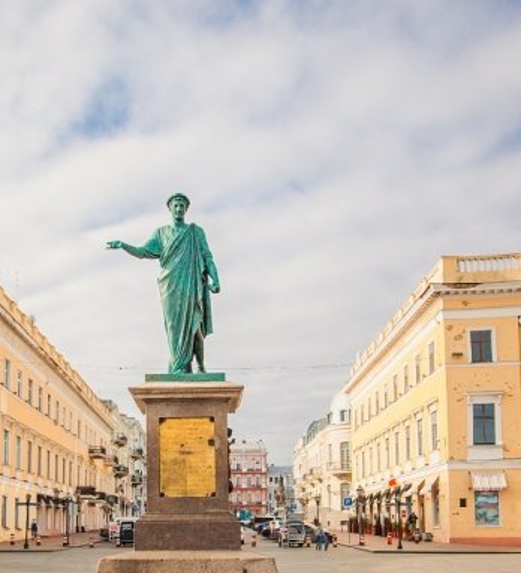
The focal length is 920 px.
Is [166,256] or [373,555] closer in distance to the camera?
[166,256]

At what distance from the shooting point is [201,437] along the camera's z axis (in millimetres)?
11655

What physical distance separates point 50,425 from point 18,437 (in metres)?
9.94

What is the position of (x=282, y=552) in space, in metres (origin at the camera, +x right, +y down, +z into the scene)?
(1.05, 12.64, 42.85)

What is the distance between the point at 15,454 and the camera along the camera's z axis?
48.1 m

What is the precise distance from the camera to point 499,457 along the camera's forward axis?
41.1 m

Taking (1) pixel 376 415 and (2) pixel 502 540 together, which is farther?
(1) pixel 376 415

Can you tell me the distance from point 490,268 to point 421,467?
1112 centimetres

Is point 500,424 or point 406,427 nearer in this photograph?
point 500,424

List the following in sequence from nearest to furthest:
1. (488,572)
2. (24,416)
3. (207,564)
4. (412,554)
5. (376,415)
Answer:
(207,564) < (488,572) < (412,554) < (24,416) < (376,415)

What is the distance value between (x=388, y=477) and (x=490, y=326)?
18094mm

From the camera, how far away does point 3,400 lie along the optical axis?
45429 mm

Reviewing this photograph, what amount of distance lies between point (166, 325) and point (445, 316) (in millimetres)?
31430

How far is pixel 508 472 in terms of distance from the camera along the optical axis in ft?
135

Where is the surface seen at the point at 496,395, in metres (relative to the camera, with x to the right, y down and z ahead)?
(10.52, 4.93, 41.73)

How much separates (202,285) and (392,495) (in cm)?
4164

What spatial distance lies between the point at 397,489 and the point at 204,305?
38623 mm

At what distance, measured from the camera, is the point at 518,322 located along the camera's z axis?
42.1 m

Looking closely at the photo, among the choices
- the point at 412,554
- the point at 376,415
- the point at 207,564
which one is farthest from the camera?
the point at 376,415

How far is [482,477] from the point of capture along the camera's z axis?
40.9 m

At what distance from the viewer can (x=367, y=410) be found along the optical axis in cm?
6766

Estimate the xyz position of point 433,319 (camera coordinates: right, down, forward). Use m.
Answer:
(8.22, 1.62, 44.62)

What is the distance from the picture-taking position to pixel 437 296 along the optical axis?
43092 millimetres
